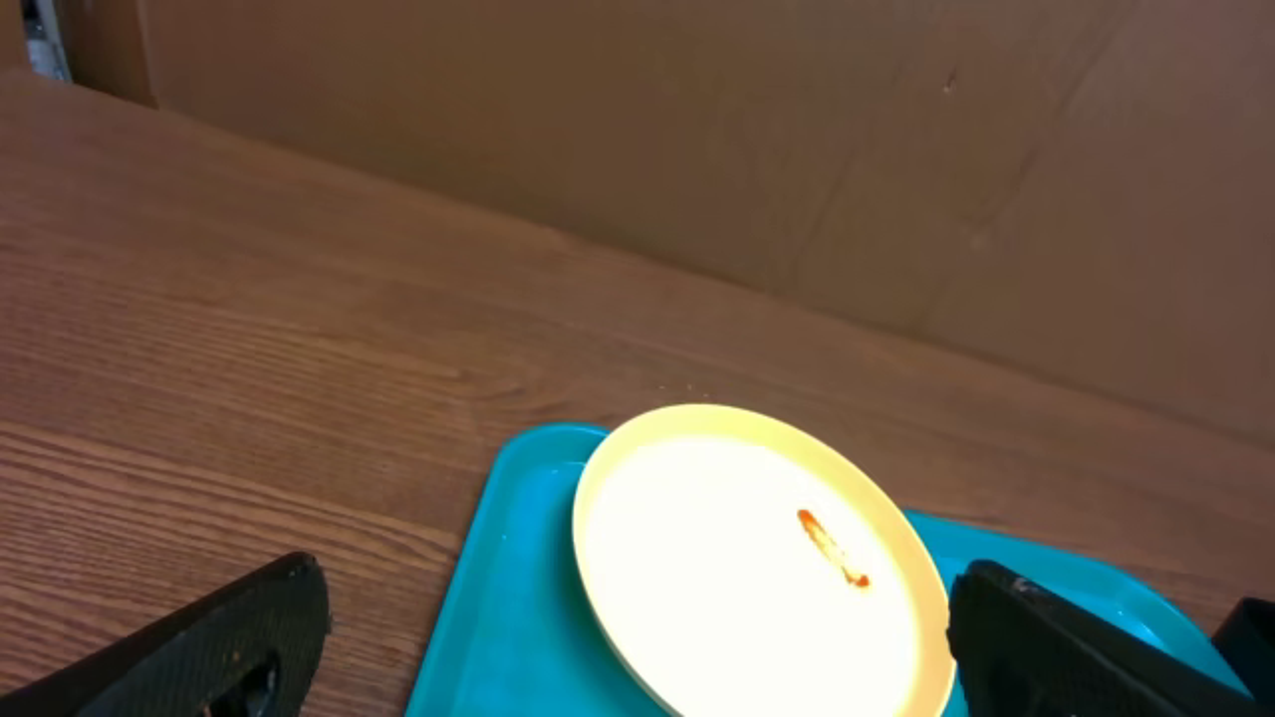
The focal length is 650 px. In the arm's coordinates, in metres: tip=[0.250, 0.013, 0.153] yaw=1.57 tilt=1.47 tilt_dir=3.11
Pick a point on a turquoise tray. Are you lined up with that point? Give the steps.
Turquoise tray: at (520, 658)
Spot straight below the gripper: below the picture
Gap right in the picture: about 0.004 m
Gap up in the picture: about 0.088 m
Picture right, in the arm's axes = (cos(yaw), sin(yaw)) = (cos(1.57), sin(1.57)) = (0.001, 1.000)
Picture up, in the arm's axes = (-sin(yaw), cos(yaw)) = (-1.000, 0.001)
Move = gap right * picture right + gap up * picture up = 0.004 * (0.001, 1.000) + 0.088 * (-1.000, 0.001) = (-0.088, 0.004) m
New position = tip + move = (0.250, 0.013) + (-0.088, 0.004) = (0.162, 0.017) m
Length of the move = sqrt((-0.088)^2 + 0.004^2) = 0.088 m
Lined up (within 0.02 m)? 0.088 >= 0.02, so no
